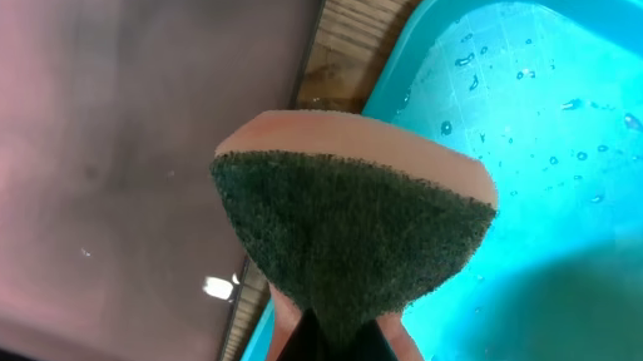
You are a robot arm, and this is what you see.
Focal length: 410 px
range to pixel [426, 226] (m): 0.076
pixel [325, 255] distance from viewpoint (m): 0.078
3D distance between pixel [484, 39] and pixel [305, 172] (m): 0.127
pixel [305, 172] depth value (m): 0.074
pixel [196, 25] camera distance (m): 0.177
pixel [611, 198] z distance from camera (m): 0.175
